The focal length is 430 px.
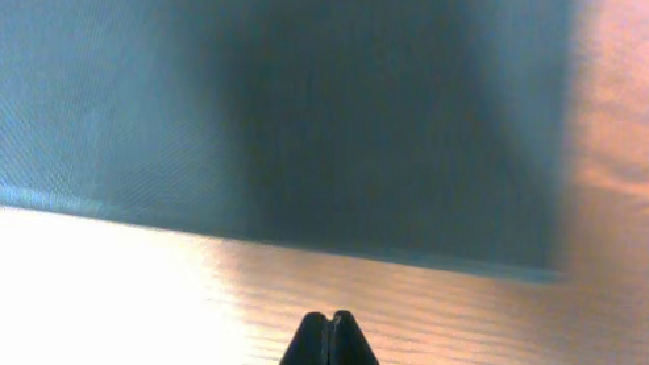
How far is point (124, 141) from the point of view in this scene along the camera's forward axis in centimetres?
17.8

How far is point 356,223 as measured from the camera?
20.6 cm

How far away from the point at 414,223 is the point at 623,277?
143 millimetres

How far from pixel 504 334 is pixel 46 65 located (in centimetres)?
25.0

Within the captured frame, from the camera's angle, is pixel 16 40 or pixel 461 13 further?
pixel 461 13

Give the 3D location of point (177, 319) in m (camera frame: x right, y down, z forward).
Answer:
(-0.062, 0.058, 0.178)

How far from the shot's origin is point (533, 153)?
24.1 centimetres

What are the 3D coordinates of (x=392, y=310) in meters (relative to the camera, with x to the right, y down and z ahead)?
(0.033, 0.062, 0.208)

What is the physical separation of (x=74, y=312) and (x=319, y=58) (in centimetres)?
15.3

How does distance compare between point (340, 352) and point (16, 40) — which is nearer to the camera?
point (340, 352)

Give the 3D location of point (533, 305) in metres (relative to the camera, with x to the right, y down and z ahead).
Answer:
(0.115, 0.067, 0.232)

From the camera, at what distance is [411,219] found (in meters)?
0.215

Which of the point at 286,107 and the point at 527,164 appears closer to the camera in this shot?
the point at 286,107

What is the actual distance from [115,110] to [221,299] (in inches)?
3.62

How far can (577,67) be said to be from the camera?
0.255 metres

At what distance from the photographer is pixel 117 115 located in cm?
17.8

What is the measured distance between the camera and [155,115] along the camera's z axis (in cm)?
18.3

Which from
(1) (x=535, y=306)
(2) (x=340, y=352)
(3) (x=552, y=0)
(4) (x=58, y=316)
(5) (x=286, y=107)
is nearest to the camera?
(2) (x=340, y=352)

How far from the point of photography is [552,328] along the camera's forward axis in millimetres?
235

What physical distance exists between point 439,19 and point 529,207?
4.51 inches

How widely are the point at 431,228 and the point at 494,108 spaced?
7.7 centimetres

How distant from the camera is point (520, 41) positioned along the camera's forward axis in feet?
0.803

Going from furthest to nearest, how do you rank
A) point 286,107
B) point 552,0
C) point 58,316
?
1. point 552,0
2. point 286,107
3. point 58,316
